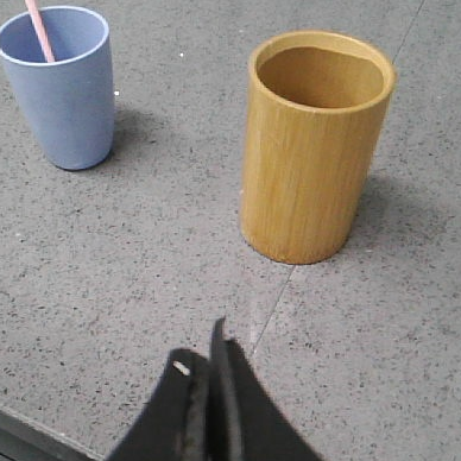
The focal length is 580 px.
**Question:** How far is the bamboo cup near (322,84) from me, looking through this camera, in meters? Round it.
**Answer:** ~0.37 meters

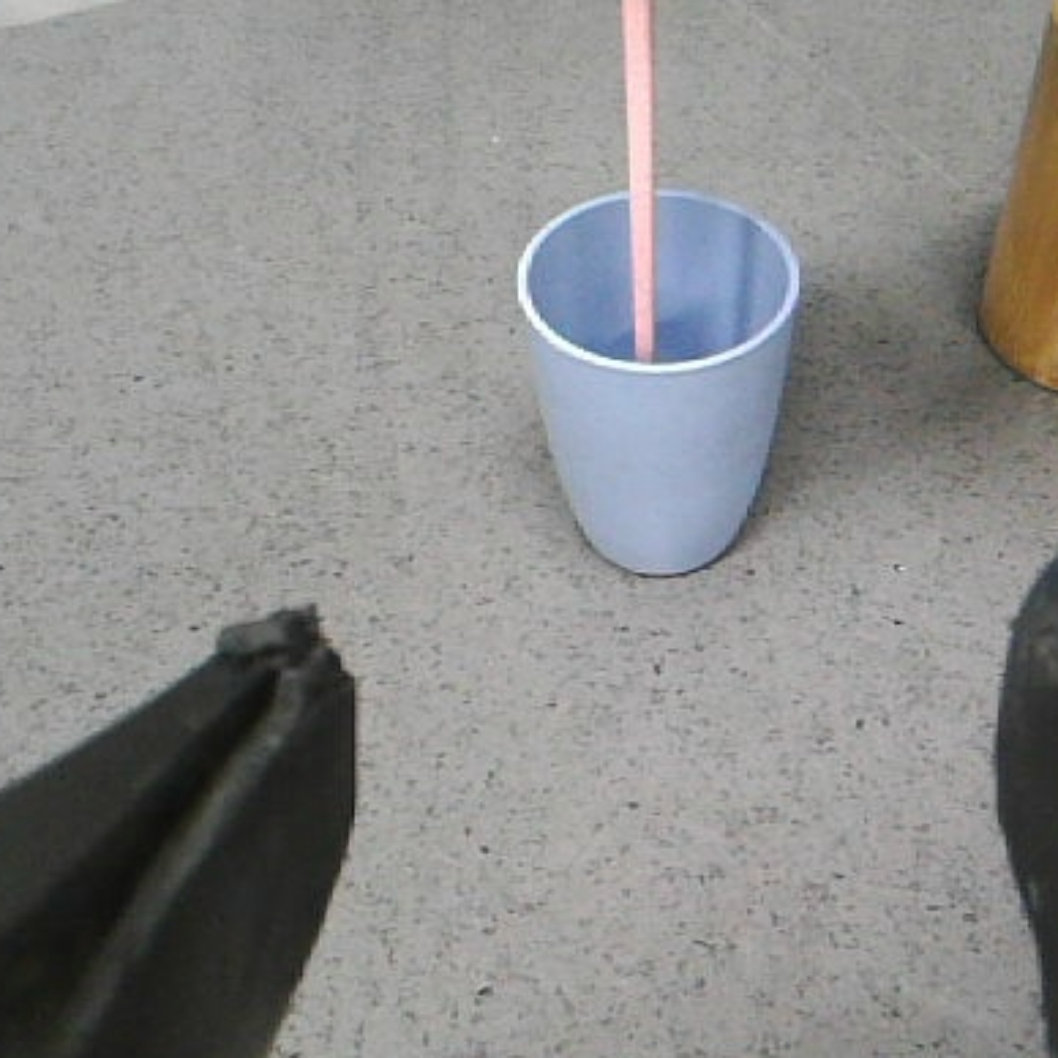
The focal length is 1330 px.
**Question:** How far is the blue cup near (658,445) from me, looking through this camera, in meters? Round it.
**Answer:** ~0.37 meters

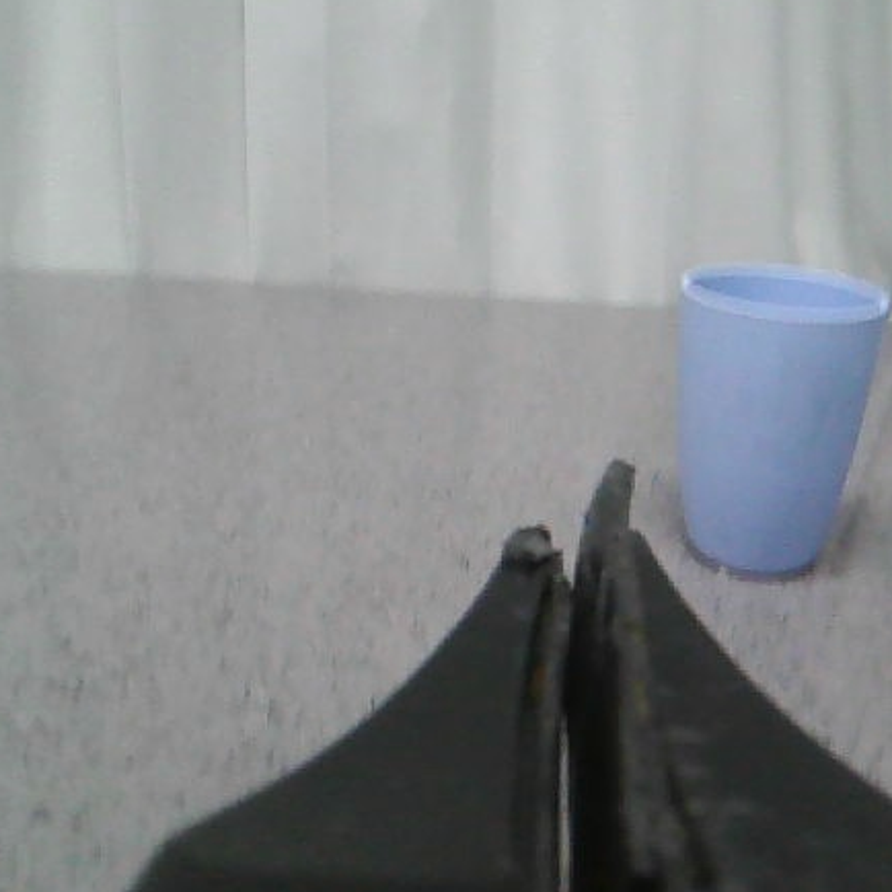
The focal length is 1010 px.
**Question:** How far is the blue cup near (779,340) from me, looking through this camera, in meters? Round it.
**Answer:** ~0.36 meters

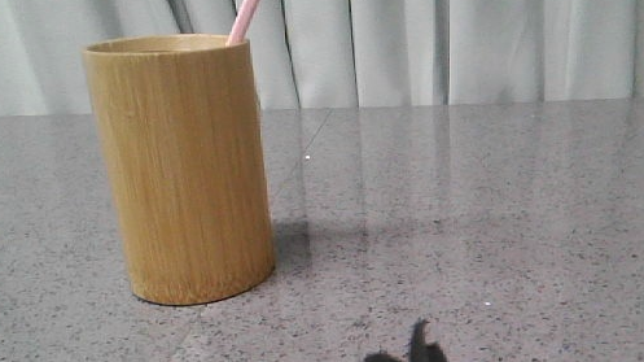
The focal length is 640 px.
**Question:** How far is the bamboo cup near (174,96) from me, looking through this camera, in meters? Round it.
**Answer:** ~0.30 meters

